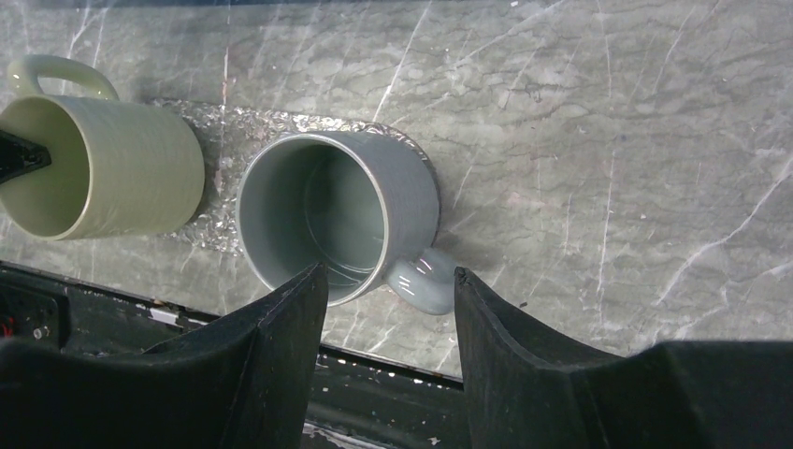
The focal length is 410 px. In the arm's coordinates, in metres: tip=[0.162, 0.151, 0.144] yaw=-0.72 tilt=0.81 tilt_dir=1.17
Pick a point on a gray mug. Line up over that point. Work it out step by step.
Gray mug: at (339, 203)
Spot straight below the gripper: (459, 229)
Gap right in the picture ≈ -0.084 m
Gap up in the picture ≈ 0.017 m
Picture right, in the arm's axes = (cos(yaw), sin(yaw)) = (cos(-0.72), sin(-0.72)) = (0.752, -0.659)
Picture up, in the arm's axes = (-sin(yaw), cos(yaw)) = (0.659, 0.752)
Move = gap right * picture right + gap up * picture up = -0.084 * (0.752, -0.659) + 0.017 * (0.659, 0.752) = (-0.052, 0.068) m
Target = tip + move = (0.162, 0.151) + (-0.052, 0.068) = (0.110, 0.219) m
Distance to move = sqrt((-0.052)^2 + 0.068^2) = 0.086 m
Lined up already (within 0.02 m)? 0.086 >= 0.02, so no
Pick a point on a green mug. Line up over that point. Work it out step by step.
Green mug: at (120, 184)
Spot straight below the gripper: (459, 229)
Gap right in the picture ≈ -0.206 m
Gap up in the picture ≈ 0.031 m
Picture right, in the arm's axes = (cos(yaw), sin(yaw)) = (cos(-0.72), sin(-0.72)) = (0.752, -0.659)
Picture up, in the arm's axes = (-sin(yaw), cos(yaw)) = (0.659, 0.752)
Move = gap right * picture right + gap up * picture up = -0.206 * (0.752, -0.659) + 0.031 * (0.659, 0.752) = (-0.134, 0.159) m
Target = tip + move = (0.162, 0.151) + (-0.134, 0.159) = (0.028, 0.310) m
Distance to move = sqrt((-0.134)^2 + 0.159^2) = 0.208 m
Lined up already (within 0.02 m)? 0.208 >= 0.02, so no
